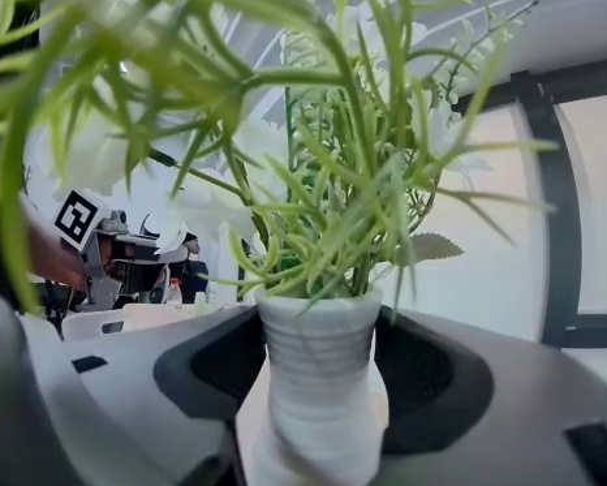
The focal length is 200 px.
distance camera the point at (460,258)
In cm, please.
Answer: 61.6 cm.
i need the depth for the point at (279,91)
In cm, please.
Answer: 93.0 cm.
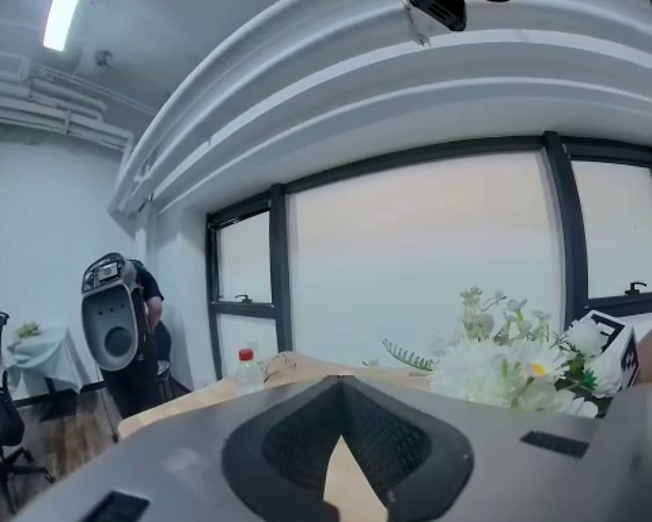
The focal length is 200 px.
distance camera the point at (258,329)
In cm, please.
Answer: 148.3 cm.
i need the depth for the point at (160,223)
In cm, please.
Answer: 179.6 cm.
